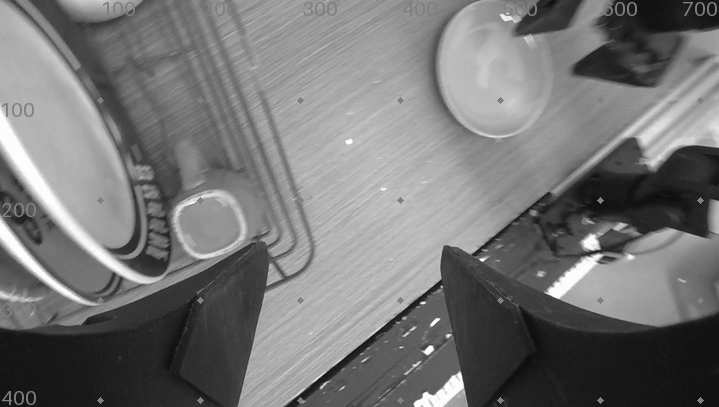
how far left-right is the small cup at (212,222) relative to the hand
Just about 91 millimetres to the left.
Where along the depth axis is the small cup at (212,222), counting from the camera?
Its depth is about 235 millimetres.
